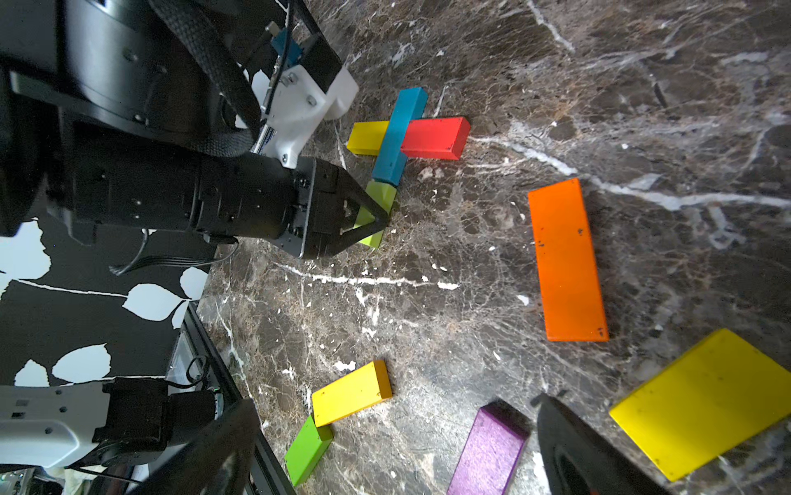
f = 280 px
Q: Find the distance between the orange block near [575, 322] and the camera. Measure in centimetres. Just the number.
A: 15.4
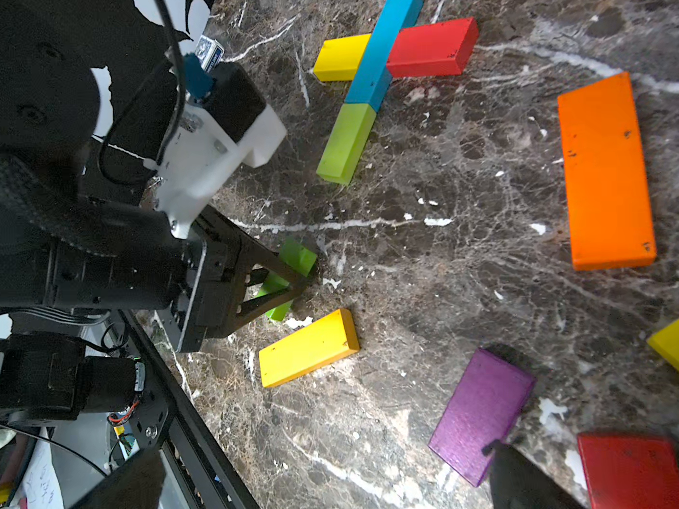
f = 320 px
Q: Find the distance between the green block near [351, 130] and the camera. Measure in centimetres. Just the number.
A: 26.9
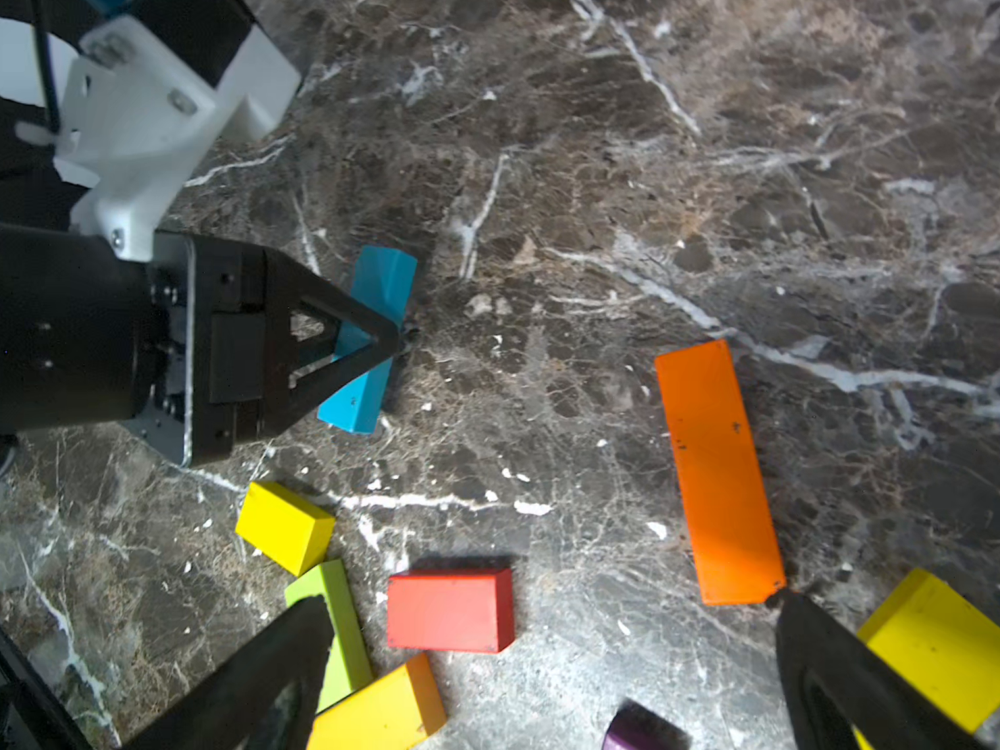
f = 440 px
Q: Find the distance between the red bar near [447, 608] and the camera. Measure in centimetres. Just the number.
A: 19.9
